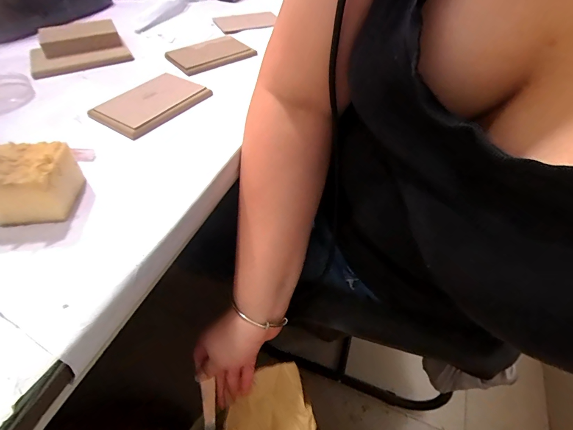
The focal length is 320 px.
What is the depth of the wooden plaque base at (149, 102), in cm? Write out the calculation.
Endpoints: (88, 114), (211, 91)
Real size ≈ 15.5 cm
Apparent size = √((211 − 88)² + (114 − 91)²) = 125 px
Distance from the camera = focal length × real size ÷ apparent size = 320 × 15.5 ÷ 125 = 39.7 cm
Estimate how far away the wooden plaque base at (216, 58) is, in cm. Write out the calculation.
Endpoints: (165, 56), (256, 52)
Real size ≈ 14.2 cm
Apparent size = √((256 − 165)² + (56 − 52)²) = 91 px
Distance from the camera = focal length × real size ÷ apparent size = 320 × 14.2 ÷ 91 = 49.9 cm
